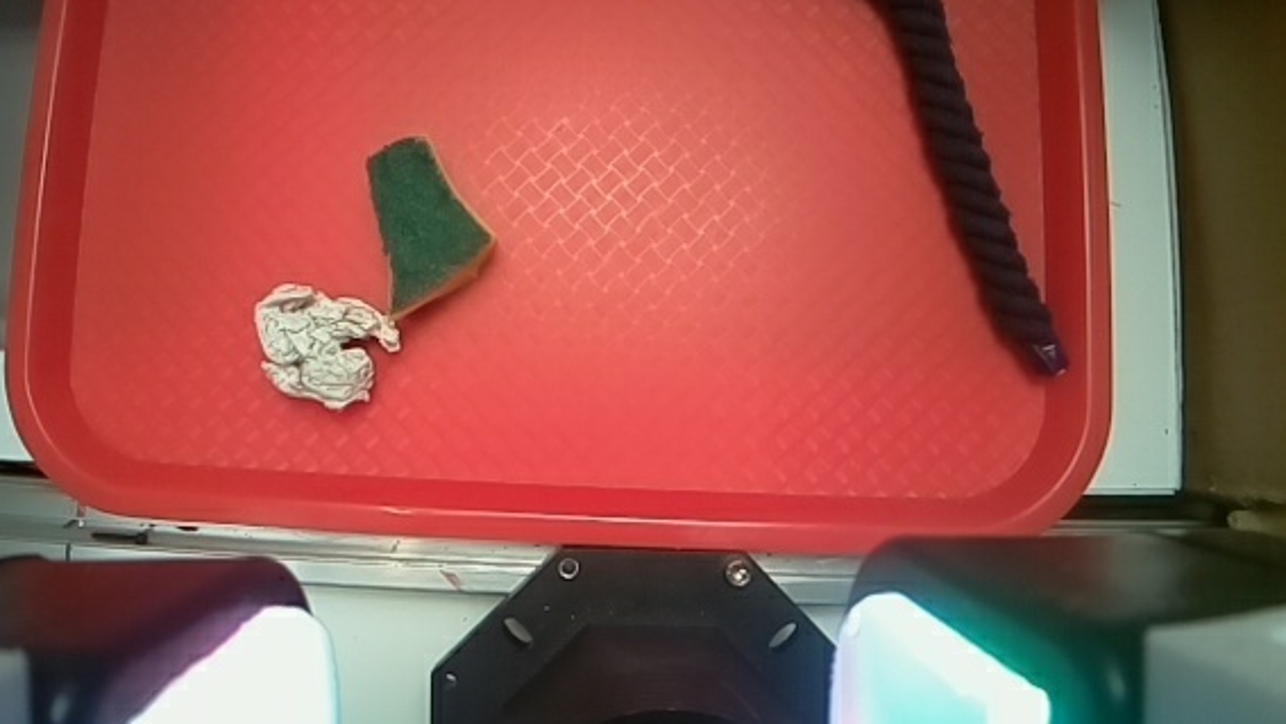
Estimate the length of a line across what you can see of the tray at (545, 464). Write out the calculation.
Real size ≈ 40.5 cm
Opposite edges: (28, 169), (1101, 169)
Apparent size = 1101 - 28 = 1073 px
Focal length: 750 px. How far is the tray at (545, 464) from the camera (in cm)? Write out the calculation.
Depth = focal length * real size / apparent size = 750 * 40.5 / 1073 = 28.3 cm
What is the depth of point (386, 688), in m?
0.277
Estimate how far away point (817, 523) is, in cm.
26.5
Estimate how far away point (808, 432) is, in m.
0.277
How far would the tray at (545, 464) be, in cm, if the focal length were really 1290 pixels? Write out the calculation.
Depth = focal length * real size / apparent size = 1290 * 40.5 / 1073 = 48.7 cm
